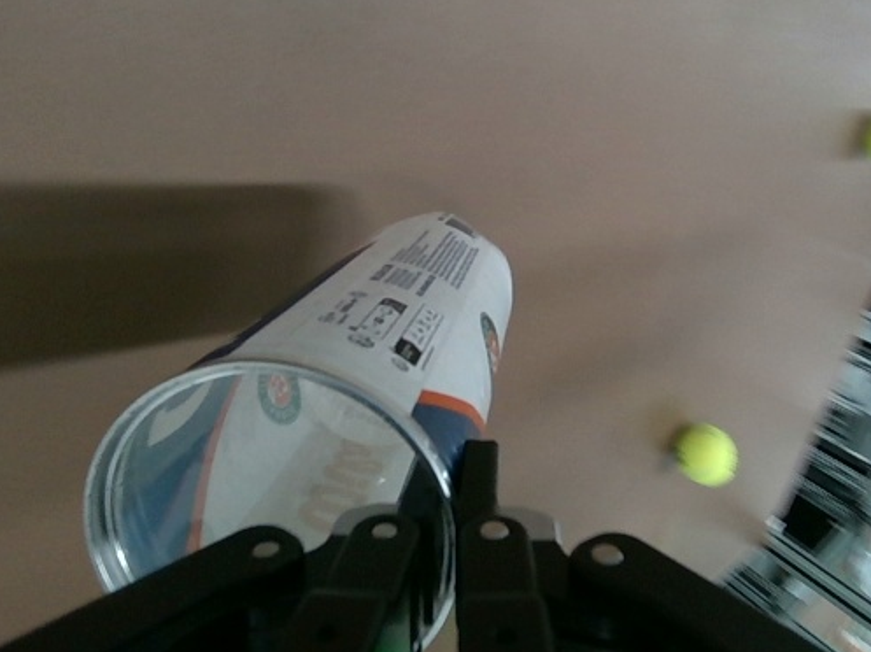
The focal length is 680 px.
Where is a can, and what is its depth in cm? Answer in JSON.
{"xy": [316, 442], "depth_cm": 20.5}
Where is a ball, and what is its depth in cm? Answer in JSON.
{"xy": [707, 447], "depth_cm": 77.3}
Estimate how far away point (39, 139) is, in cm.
24.6
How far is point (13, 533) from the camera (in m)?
0.295
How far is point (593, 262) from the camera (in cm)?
53.2
